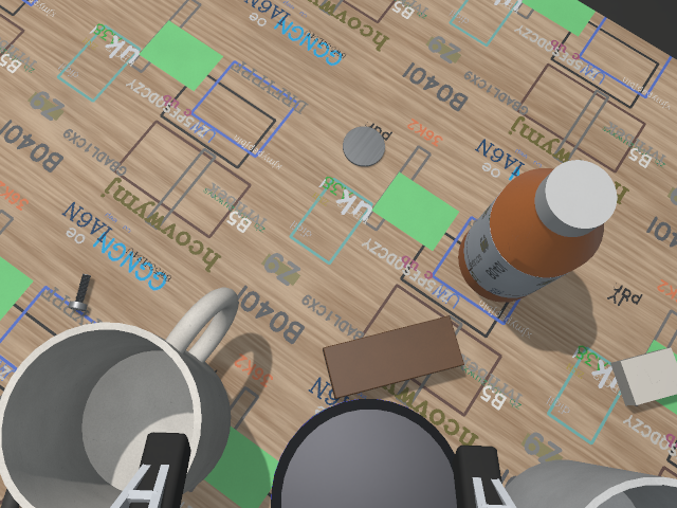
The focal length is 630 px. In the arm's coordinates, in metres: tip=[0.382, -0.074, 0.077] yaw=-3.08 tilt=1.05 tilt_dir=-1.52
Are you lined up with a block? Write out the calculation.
Block: at (392, 357)
Spot straight below the gripper: (318, 432)
Offset right in the picture ≈ 0.038 m
Offset up in the picture ≈ 0.039 m
Picture right, in the arm's axes = (cos(yaw), sin(yaw)) = (cos(-3.08), sin(-3.08)) = (-0.998, -0.062)
Picture up, in the arm's axes = (-sin(yaw), cos(yaw)) = (0.062, -0.998)
Move = offset right * picture right + offset up * picture up = 0.038 * (-0.998, -0.062) + 0.039 * (0.062, -0.998) = (-0.036, -0.041) m
Goal = tip + move = (0.382, -0.074) + (-0.036, -0.041) = (0.346, -0.115) m
Length of the move = sqrt((-0.036)^2 + (-0.041)^2) = 0.055 m
Lined up (within 0.02 m)? 0.055 >= 0.02, so no
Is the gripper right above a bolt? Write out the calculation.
Bolt: at (80, 294)
Spot straight below the gripper: (318, 432)
Offset right in the picture ≈ -0.135 m
Offset up in the picture ≈ 0.065 m
Picture right, in the arm's axes = (cos(yaw), sin(yaw)) = (cos(-3.08), sin(-3.08)) = (-0.998, -0.062)
Picture up, in the arm's axes = (-sin(yaw), cos(yaw)) = (0.062, -0.998)
Move = offset right * picture right + offset up * picture up = -0.135 * (-0.998, -0.062) + 0.065 * (0.062, -0.998) = (0.139, -0.056) m
Goal = tip + move = (0.382, -0.074) + (0.139, -0.056) = (0.521, -0.130) m
Length of the move = sqrt(0.139^2 + (-0.056)^2) = 0.150 m
Lined up (within 0.02 m)? 0.150 >= 0.02, so no
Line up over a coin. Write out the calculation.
Coin: at (363, 146)
Spot straight below the gripper: (318, 432)
Offset right in the picture ≈ 0.019 m
Offset up in the picture ≈ 0.166 m
Picture right, in the arm's axes = (cos(yaw), sin(yaw)) = (cos(-3.08), sin(-3.08)) = (-0.998, -0.062)
Picture up, in the arm's axes = (-sin(yaw), cos(yaw)) = (0.062, -0.998)
Move = offset right * picture right + offset up * picture up = 0.019 * (-0.998, -0.062) + 0.166 * (0.062, -0.998) = (-0.009, -0.167) m
Goal = tip + move = (0.382, -0.074) + (-0.009, -0.167) = (0.373, -0.241) m
Length of the move = sqrt((-0.009)^2 + (-0.167)^2) = 0.167 m
Lined up to begin with (within 0.02 m)? 0.167 >= 0.02, so no
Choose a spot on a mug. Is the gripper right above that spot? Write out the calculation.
Mug: at (111, 406)
Spot straight below the gripper: (318, 432)
Offset right in the picture ≈ -0.111 m
Offset up in the picture ≈ 0.006 m
Picture right, in the arm's axes = (cos(yaw), sin(yaw)) = (cos(-3.08), sin(-3.08)) = (-0.998, -0.062)
Picture up, in the arm's axes = (-sin(yaw), cos(yaw)) = (0.062, -0.998)
Move = offset right * picture right + offset up * picture up = -0.111 * (-0.998, -0.062) + 0.006 * (0.062, -0.998) = (0.111, 0.001) m
Goal = tip + move = (0.382, -0.074) + (0.111, 0.001) = (0.493, -0.073) m
Length of the move = sqrt(0.111^2 + 0.001^2) = 0.111 m
Lined up (within 0.02 m)? 0.111 >= 0.02, so no
